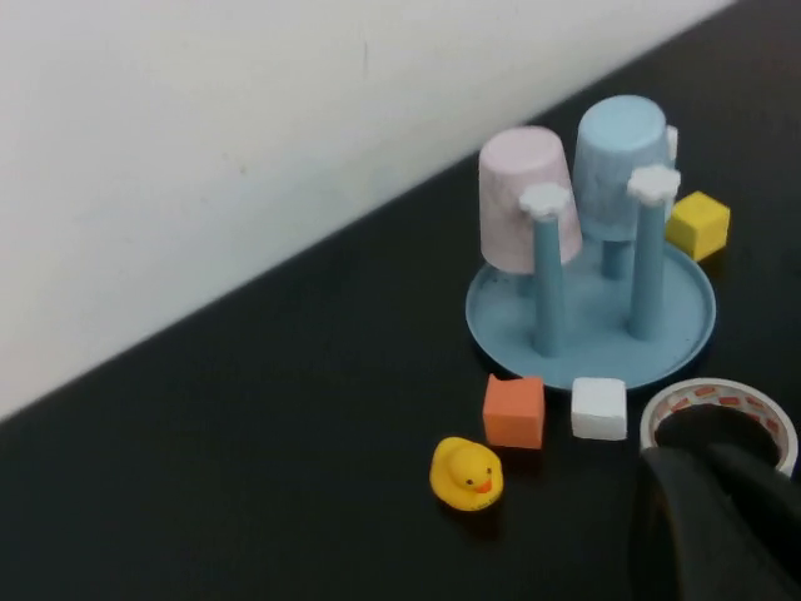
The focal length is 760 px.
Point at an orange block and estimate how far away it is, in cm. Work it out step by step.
Location: (513, 401)
Endpoints: (512, 445), (514, 379)
Size in the image = sqrt((514 - 512)**2 + (445 - 379)**2) = 66 px
Physical size ~ 4.5 cm
Distance from the camera = focal length * physical size / size in the image = 760 * 4.5 / 66 = 51.8 cm
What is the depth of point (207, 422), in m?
0.586
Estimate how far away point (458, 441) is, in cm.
51.2
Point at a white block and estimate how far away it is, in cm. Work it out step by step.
Location: (598, 397)
Endpoints: (599, 378), (599, 438)
Size in the image = 438 - 378 = 60 px
Physical size ~ 4.1 cm
Distance from the camera = focal length * physical size / size in the image = 760 * 4.1 / 60 = 51.9 cm
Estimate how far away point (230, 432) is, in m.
0.575
